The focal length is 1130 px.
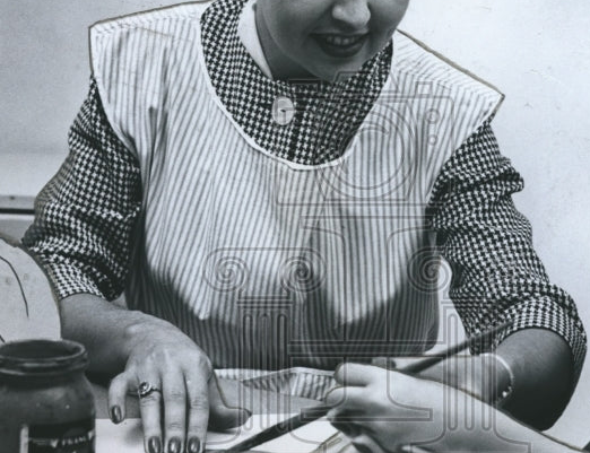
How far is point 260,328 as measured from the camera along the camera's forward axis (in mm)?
1435

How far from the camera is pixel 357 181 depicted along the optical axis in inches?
55.7

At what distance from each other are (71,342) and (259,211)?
0.36 m

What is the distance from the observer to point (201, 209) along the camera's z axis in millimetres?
1429

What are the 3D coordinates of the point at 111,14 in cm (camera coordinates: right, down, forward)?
(-23, -27, 142)

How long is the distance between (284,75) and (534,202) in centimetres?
36

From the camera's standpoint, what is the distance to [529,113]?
141 centimetres

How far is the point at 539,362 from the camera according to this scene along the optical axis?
1.40 metres

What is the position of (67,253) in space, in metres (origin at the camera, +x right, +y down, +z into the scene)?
(-0.29, 0.03, 1.45)

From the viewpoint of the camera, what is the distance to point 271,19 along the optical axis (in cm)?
139

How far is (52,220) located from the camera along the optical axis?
1.44 m

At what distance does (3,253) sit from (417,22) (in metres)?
0.57

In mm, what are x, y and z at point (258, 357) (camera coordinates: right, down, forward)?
(-45, 163, 1436)

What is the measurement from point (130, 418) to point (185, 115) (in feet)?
1.23

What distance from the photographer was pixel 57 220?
56.8 inches

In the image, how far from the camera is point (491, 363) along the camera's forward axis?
1.35 meters

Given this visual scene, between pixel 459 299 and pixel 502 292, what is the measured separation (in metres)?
0.05

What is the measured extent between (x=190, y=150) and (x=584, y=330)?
552 mm
